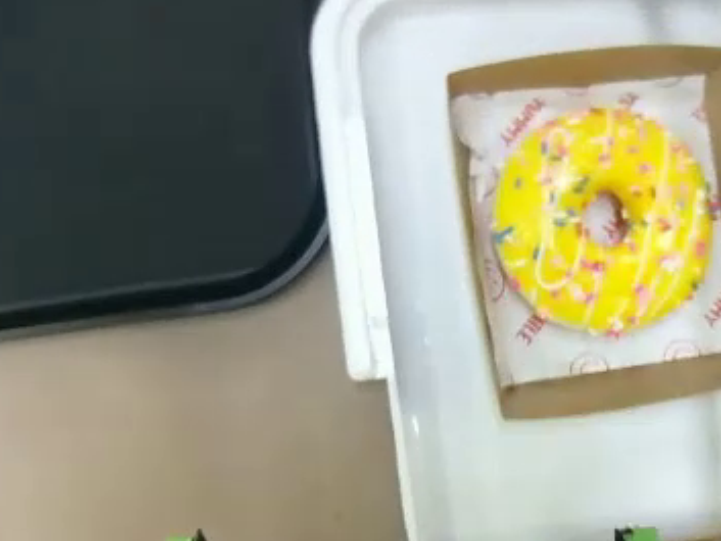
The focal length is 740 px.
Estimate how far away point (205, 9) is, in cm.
31.4
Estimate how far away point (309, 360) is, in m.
0.317
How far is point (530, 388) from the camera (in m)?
0.310
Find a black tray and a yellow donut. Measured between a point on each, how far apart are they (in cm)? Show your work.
Black tray: at (84, 115), depth ≈ 31.0 cm
Yellow donut: at (593, 158), depth ≈ 28.3 cm
Difference across the image ≈ 23.3 cm
Depth difference = 31.0 - 28.3 = 2.7 cm
Straight-line distance = √(difference across the image² + depth difference²) = √(23.3² + 2.7²) = 23.5 cm
